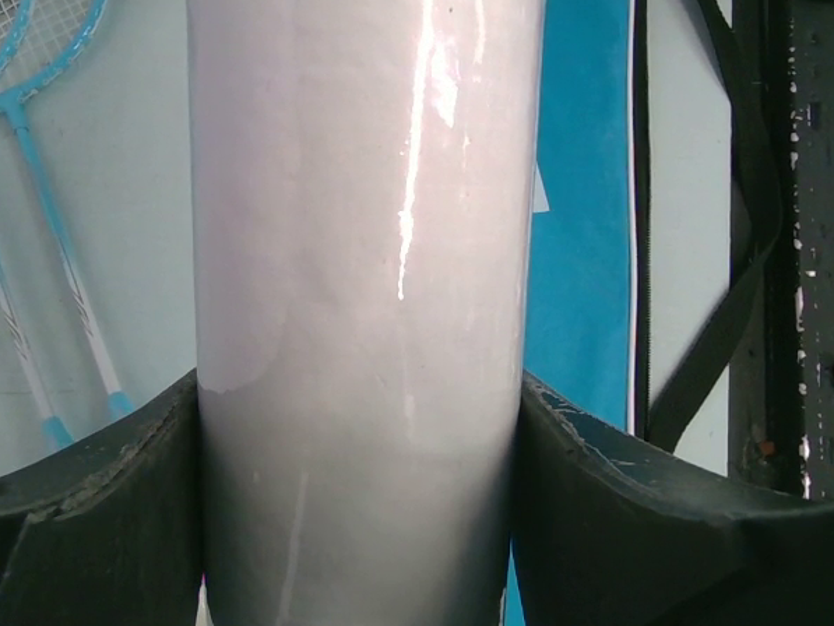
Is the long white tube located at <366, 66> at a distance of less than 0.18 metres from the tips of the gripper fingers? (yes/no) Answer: Yes.
